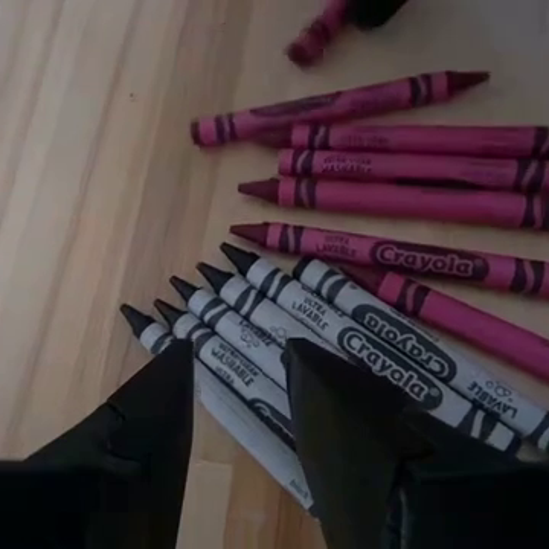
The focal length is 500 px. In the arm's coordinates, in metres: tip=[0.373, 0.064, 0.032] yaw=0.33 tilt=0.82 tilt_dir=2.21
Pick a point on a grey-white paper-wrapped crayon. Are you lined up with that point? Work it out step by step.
Grey-white paper-wrapped crayon: at (334, 327)
Where the gripper would land, going straight down: (271, 387)
Error right in the picture ≈ 0.018 m
Error up in the picture ≈ 0.014 m
Picture right, in the arm's axes = (cos(yaw), sin(yaw)) = (cos(0.33), sin(0.33)) = (0.946, 0.324)
Picture up, in the arm's axes = (-sin(yaw), cos(yaw)) = (-0.324, 0.946)
Move = error right × picture right + error up × picture up = 0.018 × (0.946, 0.324) + 0.014 × (-0.324, 0.946) = (0.012, 0.019) m
New position = tip + move = (0.373, 0.064) + (0.012, 0.019) = (0.385, 0.083) m
Distance to move = √(0.012² + 0.019²) = 0.022 m
Lined up (within 0.02 m)? 0.022 ≥ 0.02, so no
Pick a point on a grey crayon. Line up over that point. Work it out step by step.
Grey crayon: at (240, 333)
Where the gripper would land, going straight down: (271, 387)
Error right in the picture ≈ -0.008 m
Error up in the picture ≈ 0.016 m
Picture right, in the arm's axes = (cos(yaw), sin(yaw)) = (cos(0.33), sin(0.33)) = (0.946, 0.324)
Picture up, in the arm's axes = (-sin(yaw), cos(yaw)) = (-0.324, 0.946)
Move = error right × picture right + error up × picture up = -0.008 × (0.946, 0.324) + 0.016 × (-0.324, 0.946) = (-0.013, 0.013) m
New position = tip + move = (0.373, 0.064) + (-0.013, 0.013) = (0.360, 0.077) m
Distance to move = √((-0.013)² + 0.013²) = 0.018 m
Lined up before the move (within 0.02 m)? 0.018 < 0.02, so yes
